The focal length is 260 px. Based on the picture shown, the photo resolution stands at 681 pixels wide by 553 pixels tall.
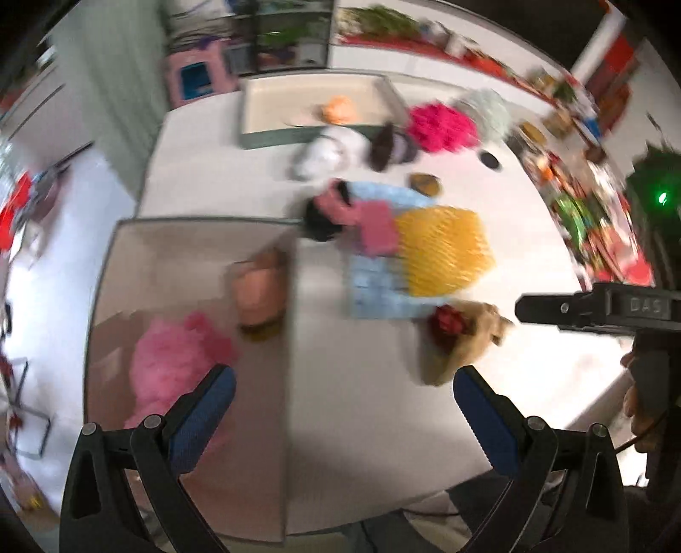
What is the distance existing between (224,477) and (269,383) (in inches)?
5.19

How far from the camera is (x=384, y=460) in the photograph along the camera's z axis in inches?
9.88

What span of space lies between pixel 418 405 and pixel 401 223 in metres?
0.215

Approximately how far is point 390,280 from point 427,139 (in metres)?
0.259

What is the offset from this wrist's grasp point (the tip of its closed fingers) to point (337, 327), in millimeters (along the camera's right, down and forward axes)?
(-6, 7, 163)

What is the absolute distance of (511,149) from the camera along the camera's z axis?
638 millimetres

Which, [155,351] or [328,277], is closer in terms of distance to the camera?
[155,351]

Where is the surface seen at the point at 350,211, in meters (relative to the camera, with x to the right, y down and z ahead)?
(0.008, -0.087, 0.282)

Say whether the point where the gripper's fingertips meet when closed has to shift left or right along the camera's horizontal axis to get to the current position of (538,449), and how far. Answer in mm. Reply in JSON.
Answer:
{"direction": "right", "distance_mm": 56}

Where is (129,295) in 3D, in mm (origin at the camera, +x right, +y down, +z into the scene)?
(-252, 6, 234)

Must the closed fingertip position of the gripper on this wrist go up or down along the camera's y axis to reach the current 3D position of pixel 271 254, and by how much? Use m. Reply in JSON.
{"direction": "up", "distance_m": 0.073}

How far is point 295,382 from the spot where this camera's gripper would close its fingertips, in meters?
0.161

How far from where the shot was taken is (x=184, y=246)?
0.843 feet

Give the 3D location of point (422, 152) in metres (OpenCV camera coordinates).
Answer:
(0.140, -0.242, 0.403)

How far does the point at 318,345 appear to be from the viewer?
28.5cm

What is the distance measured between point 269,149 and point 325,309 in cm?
27.6

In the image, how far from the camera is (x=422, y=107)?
346mm

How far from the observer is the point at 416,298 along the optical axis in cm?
31.2

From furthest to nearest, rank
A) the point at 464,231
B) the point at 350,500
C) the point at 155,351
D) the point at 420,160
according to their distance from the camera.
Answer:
the point at 420,160 > the point at 464,231 > the point at 350,500 > the point at 155,351

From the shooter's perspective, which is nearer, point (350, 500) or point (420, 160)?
point (350, 500)

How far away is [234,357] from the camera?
0.872 feet

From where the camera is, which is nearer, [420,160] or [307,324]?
[307,324]

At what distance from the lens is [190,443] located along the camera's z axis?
0.211 ft

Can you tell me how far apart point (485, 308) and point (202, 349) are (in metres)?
0.314

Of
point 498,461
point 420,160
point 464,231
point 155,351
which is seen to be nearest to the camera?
point 498,461

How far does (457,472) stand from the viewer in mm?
250

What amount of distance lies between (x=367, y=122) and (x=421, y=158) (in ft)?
0.394
